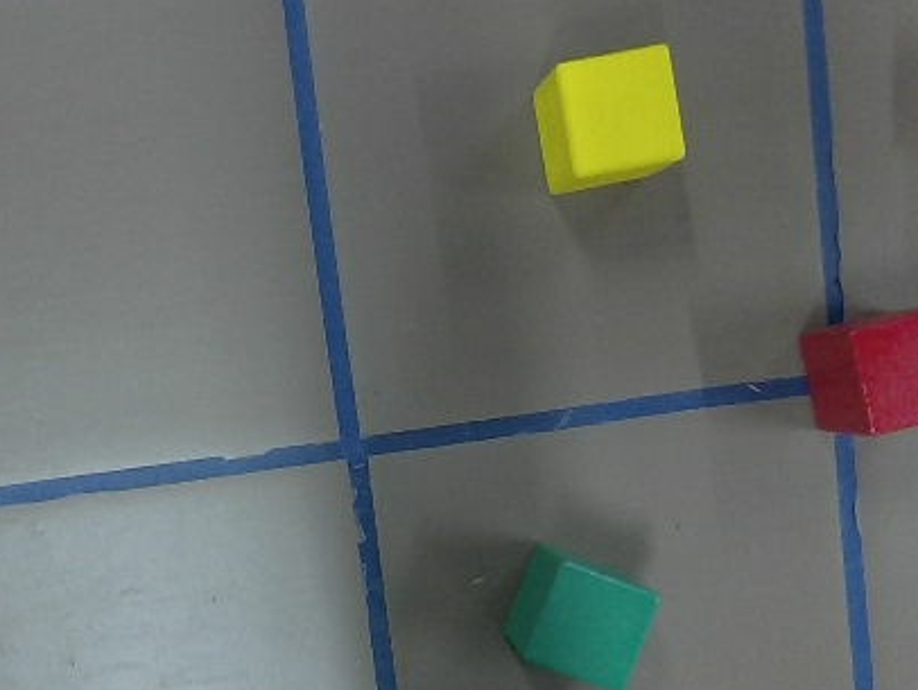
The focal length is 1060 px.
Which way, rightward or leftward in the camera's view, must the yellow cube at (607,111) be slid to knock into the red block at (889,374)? rightward
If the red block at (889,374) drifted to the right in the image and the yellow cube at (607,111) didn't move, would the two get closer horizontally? no
